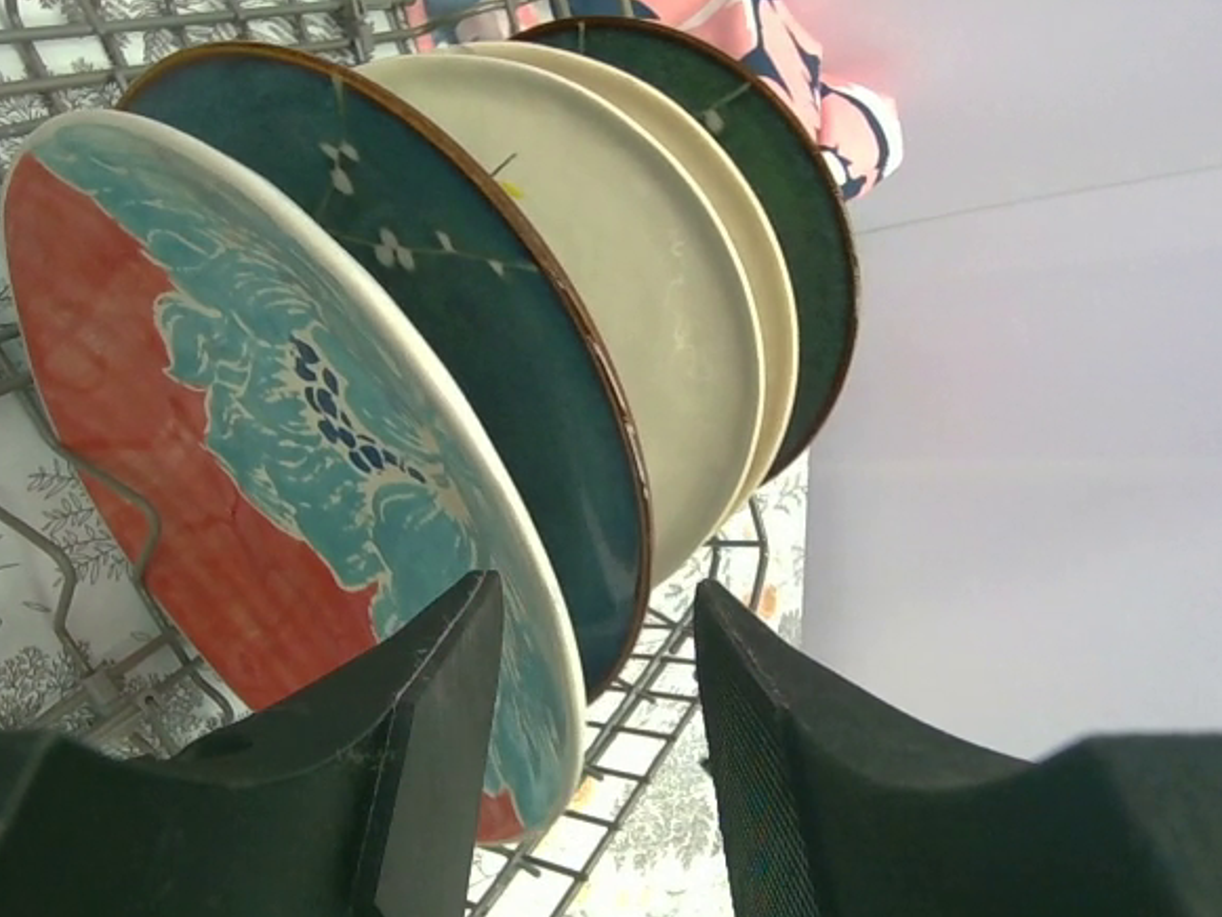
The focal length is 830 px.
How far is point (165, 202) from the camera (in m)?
0.18
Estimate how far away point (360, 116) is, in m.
0.18
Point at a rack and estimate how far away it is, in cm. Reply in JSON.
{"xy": [57, 45], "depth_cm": 27.9}
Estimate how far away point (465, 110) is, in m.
0.26
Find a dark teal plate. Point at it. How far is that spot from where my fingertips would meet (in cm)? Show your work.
Where the fingertips would meet: at (592, 593), depth ≈ 14.9 cm
Dark teal plate: at (390, 186), depth ≈ 19.6 cm
Ahead = object depth - fingertip depth = 19.6 - 14.9 = 4.7 cm
Right of the fingertips ≈ -4.9 cm
Down from the fingertips ≈ -9.1 cm
Total distance = √(ahead² + right² + down²) = √(4.7² + (-4.9)² + (-9.1)²) = 11.4 cm
